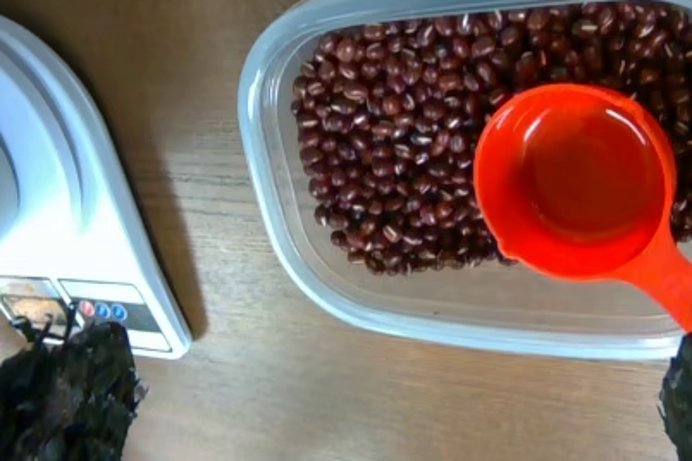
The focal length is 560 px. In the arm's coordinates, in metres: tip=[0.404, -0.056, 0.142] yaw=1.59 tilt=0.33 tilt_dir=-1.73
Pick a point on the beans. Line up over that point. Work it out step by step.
Beans: pixel (381, 136)
Where the gripper would land: (505, 157)
Offset right in the picture: about -0.043 m
Offset up in the picture: about 0.002 m
Picture right, in the arm's axes = (cos(yaw), sin(yaw)) = (cos(1.59), sin(1.59)) = (-0.019, 1.000)
Picture up, in the arm's axes = (-sin(yaw), cos(yaw)) = (-1.000, -0.019)
Move = offset right * picture right + offset up * picture up = -0.043 * (-0.019, 1.000) + 0.002 * (-1.000, -0.019) = (-0.001, -0.043) m
New position = tip + move = (0.404, -0.056) + (-0.001, -0.043) = (0.403, -0.099) m
Distance to move = sqrt((-0.001)^2 + (-0.043)^2) = 0.043 m
Already lined up (within 0.02 m)? 0.043 >= 0.02, so no
